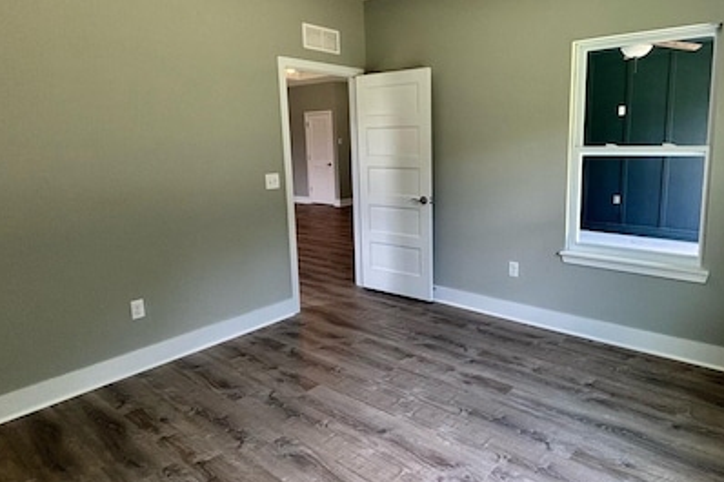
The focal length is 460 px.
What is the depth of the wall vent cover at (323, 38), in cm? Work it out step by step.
Endpoints: (301, 35), (340, 42)
Real size ≈ 34.0 cm
Apparent size = √((340 - 301)² + (42 - 35)²) = 40 px
Depth = focal length · real size / apparent size = 460 · 34.0 / 40 = 391.0 cm
